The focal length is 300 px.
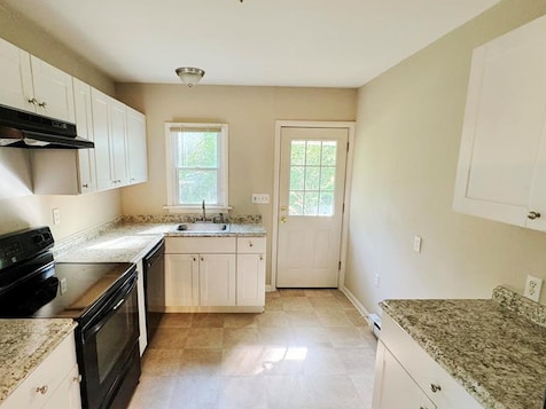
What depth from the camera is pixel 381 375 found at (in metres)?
1.63

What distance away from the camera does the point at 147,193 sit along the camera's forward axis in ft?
11.5

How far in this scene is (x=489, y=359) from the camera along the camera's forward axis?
3.86ft

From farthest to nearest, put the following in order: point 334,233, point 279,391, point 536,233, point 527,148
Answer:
point 334,233 > point 279,391 > point 536,233 > point 527,148

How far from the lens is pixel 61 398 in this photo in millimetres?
1144

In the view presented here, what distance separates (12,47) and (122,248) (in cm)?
150

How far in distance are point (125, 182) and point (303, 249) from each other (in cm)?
226

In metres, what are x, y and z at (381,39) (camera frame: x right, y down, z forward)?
(0.75, -1.17, 2.27)

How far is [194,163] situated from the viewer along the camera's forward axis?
3582 millimetres

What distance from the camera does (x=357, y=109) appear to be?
147 inches

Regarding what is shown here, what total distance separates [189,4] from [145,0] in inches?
9.4

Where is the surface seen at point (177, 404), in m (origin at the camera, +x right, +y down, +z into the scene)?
(-0.66, 1.37, 1.94)

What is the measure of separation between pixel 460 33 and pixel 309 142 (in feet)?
6.08

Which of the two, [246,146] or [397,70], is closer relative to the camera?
[397,70]

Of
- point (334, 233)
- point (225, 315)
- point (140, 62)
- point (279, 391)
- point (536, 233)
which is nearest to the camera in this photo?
point (536, 233)

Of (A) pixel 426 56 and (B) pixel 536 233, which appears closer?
(B) pixel 536 233

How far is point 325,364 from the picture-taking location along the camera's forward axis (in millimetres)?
2478

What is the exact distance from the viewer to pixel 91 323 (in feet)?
4.45

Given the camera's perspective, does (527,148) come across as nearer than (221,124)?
Yes

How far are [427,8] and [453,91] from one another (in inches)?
22.6

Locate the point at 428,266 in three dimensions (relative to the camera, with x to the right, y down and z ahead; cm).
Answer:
(114, 47, 234)

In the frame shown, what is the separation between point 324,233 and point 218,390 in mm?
2286

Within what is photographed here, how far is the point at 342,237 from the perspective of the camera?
12.9 ft
